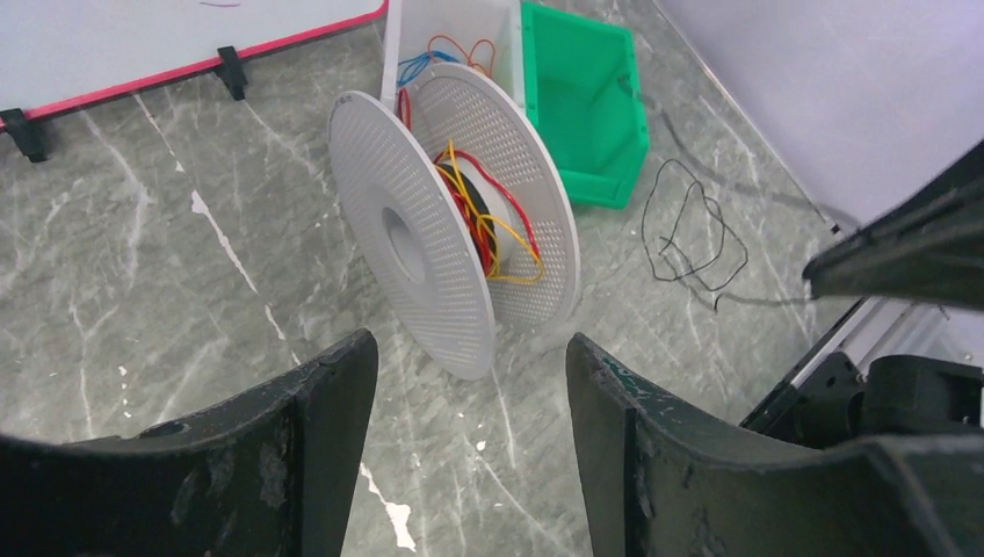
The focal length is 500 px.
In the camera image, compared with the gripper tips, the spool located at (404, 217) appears higher.
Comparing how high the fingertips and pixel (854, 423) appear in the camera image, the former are higher.
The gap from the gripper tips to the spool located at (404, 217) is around 0.168 meters.
